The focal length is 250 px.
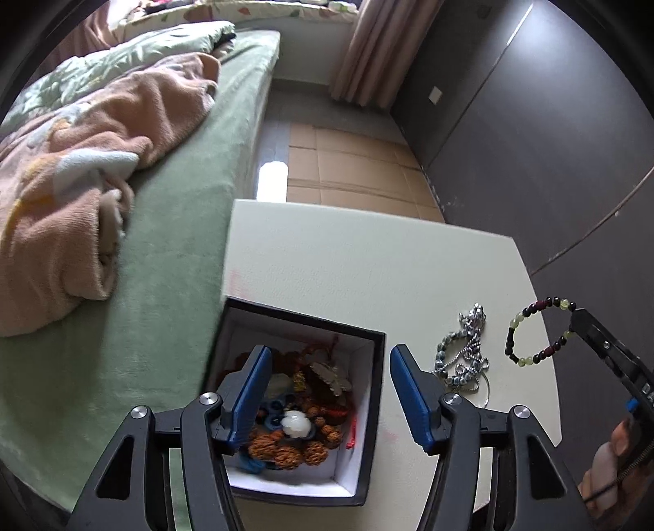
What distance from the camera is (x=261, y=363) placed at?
0.102 meters

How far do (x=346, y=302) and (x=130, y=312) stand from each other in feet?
0.643

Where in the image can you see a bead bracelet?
[536,333]

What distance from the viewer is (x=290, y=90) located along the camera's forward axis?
1.240 m

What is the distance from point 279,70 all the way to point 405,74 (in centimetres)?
77.5

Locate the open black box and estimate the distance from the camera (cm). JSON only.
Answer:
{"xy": [374, 408], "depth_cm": 13.8}

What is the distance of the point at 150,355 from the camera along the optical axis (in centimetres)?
15.9

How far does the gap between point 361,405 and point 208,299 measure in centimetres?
14.6

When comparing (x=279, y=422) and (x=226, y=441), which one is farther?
(x=279, y=422)

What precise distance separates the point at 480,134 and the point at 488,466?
1.056 metres

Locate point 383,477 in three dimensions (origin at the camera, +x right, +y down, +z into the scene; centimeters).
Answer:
(4.5, 16.2, 16.1)

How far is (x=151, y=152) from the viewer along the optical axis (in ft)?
0.724

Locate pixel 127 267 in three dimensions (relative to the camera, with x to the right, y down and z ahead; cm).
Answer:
(-18.9, -1.5, 18.0)

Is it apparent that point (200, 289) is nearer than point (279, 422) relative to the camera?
No

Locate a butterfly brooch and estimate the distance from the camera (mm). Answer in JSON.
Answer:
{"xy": [332, 378], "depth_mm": 164}

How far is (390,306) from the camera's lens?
0.235m

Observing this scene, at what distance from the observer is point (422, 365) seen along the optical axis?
0.217m

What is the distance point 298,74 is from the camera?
1.154 meters

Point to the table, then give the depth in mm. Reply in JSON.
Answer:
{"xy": [348, 262], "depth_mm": 244}

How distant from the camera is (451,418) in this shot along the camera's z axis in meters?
0.067

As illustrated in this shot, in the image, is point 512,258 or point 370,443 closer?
point 370,443

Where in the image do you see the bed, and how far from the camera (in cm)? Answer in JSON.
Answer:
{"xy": [155, 286], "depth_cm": 18.4}
